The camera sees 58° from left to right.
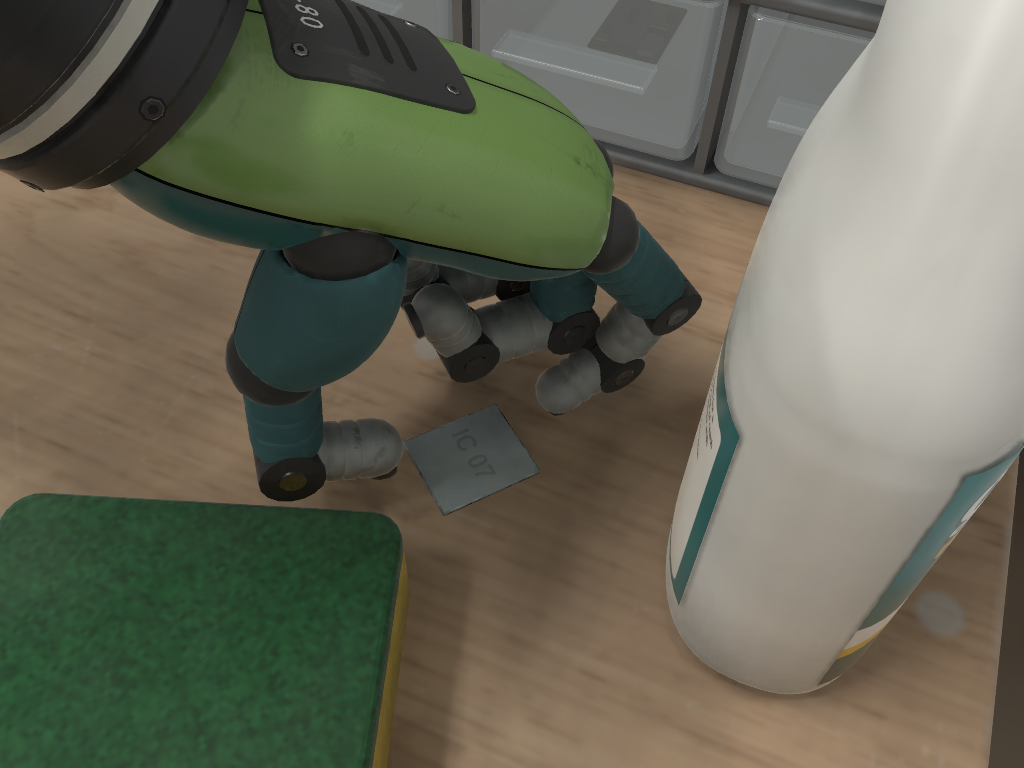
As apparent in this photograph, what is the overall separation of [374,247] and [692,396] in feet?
0.47

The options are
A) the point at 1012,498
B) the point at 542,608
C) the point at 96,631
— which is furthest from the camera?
the point at 1012,498

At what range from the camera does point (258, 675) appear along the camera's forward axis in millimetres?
195

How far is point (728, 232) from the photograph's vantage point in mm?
332

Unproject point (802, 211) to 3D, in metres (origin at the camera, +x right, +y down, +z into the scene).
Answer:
(0.048, -0.029, 0.154)

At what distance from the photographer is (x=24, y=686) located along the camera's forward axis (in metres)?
0.19

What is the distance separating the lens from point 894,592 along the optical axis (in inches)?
7.11

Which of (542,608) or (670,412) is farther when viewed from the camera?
(670,412)

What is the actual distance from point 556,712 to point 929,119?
0.514 feet

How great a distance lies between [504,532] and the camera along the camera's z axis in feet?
0.83

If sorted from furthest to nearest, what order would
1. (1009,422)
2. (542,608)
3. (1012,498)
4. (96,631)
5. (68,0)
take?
(1012,498) → (542,608) → (96,631) → (1009,422) → (68,0)

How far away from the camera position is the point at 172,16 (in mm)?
133

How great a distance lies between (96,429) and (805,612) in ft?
0.67

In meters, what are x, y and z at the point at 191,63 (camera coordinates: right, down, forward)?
(-0.047, -0.047, 0.137)

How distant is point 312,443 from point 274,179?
0.285ft

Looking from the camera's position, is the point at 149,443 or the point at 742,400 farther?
the point at 149,443

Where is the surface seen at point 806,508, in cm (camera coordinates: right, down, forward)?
(5.2, 2.2, 16.4)

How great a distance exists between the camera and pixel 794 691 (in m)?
0.22

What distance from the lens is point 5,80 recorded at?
127 mm

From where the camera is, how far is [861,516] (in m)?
0.16

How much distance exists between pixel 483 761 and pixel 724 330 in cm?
15.6

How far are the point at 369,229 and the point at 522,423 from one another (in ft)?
0.39

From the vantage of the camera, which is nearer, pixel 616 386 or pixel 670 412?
pixel 616 386
